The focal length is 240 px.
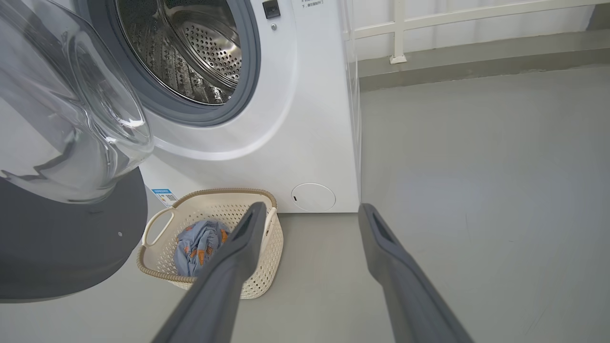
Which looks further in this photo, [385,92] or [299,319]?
[385,92]

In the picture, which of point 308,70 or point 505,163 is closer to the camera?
point 308,70

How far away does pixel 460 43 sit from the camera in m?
1.078

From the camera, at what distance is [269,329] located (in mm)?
430

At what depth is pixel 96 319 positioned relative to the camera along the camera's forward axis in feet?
1.720

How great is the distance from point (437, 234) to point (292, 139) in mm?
359

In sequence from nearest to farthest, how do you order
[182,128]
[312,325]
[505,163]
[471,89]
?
[312,325] < [182,128] < [505,163] < [471,89]

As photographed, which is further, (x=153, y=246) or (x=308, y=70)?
(x=153, y=246)

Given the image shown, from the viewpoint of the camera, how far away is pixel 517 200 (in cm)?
50.5

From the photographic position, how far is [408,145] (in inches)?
28.87

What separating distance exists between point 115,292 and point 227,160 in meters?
0.443

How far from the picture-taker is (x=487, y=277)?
408mm

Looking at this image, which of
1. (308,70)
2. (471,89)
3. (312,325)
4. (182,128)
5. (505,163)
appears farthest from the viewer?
(471,89)

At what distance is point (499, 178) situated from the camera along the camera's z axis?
56.1cm

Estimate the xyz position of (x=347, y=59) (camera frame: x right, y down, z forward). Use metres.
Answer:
(0.068, -0.168, 0.358)

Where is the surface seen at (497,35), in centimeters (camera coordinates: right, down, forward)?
(88.0, -60.9, 102.6)

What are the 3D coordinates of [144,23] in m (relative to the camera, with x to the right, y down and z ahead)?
(-0.342, -0.318, 0.502)

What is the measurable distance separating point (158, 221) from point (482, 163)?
812mm

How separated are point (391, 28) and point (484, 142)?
2.003 feet

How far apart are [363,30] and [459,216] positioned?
843mm

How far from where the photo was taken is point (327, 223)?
0.580 metres

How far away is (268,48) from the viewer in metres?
0.357

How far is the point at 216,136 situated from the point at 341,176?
0.271m
